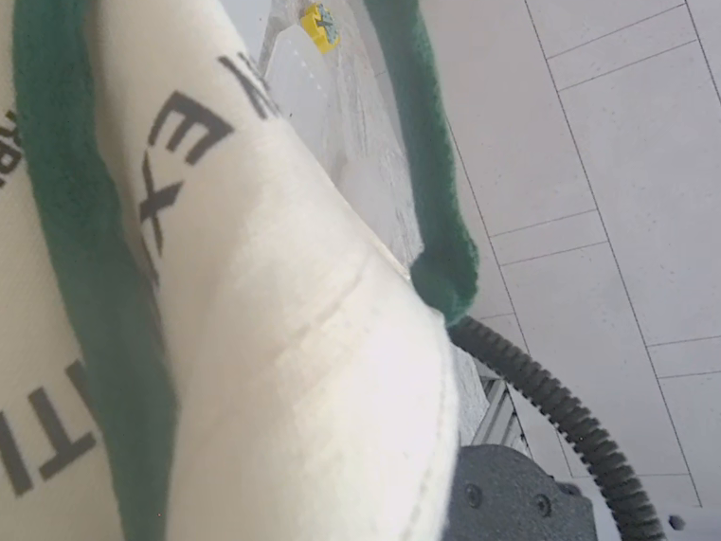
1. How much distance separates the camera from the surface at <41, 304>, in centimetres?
Close to 10.5 cm.
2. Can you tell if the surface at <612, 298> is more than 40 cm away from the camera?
yes
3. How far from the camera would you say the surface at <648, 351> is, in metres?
It's roughly 0.921 m from the lens.
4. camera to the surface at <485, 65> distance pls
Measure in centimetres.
86.9 cm or so.
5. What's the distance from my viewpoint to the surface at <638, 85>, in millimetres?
Roughly 815 mm.
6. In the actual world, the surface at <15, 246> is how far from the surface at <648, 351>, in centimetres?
~90.8 cm
